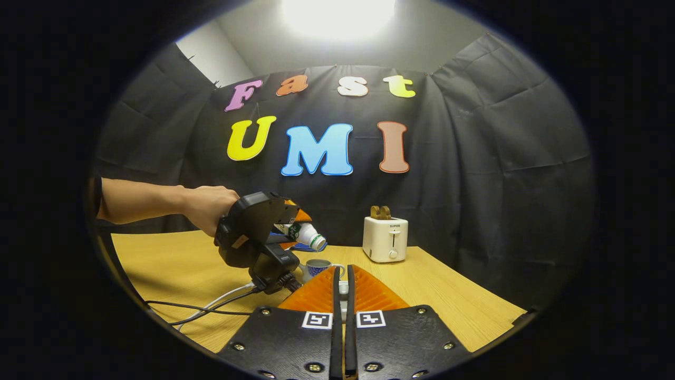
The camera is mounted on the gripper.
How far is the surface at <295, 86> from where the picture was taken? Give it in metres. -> 0.896 m.
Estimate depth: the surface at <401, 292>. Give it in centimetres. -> 30.3 cm.
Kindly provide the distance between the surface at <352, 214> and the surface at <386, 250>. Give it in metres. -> 0.314 m.
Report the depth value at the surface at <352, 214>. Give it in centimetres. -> 78.8 cm.
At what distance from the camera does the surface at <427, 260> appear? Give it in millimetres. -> 500 mm.
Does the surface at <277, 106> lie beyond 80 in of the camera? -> No.
